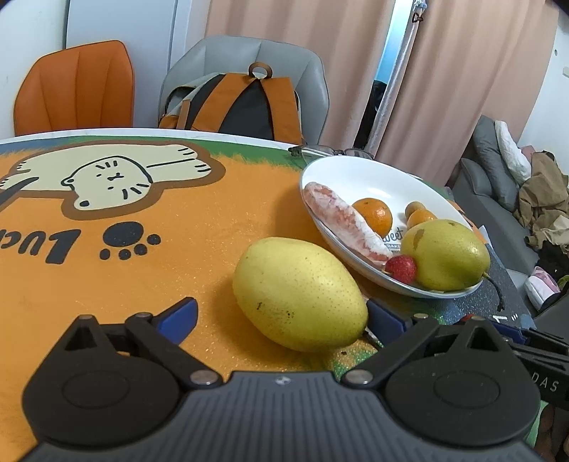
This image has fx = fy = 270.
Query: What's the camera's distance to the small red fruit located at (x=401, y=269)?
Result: Somewhere near 186 millimeters.
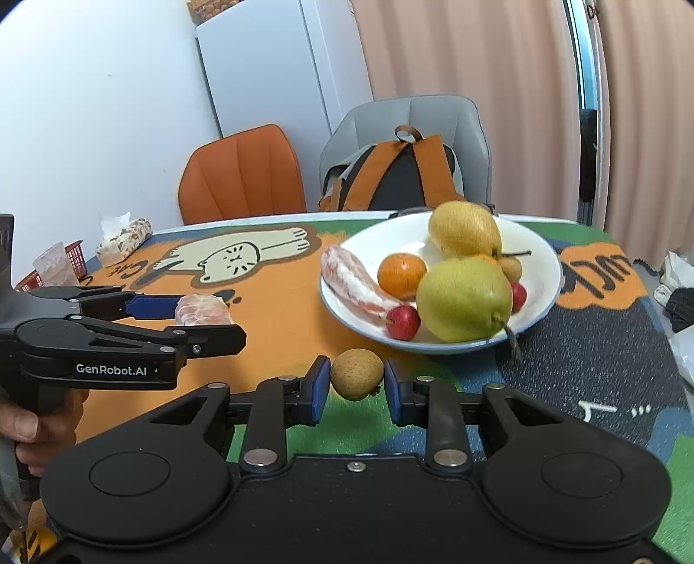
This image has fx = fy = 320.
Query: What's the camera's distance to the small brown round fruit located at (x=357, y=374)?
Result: Somewhere near 131 millimeters.
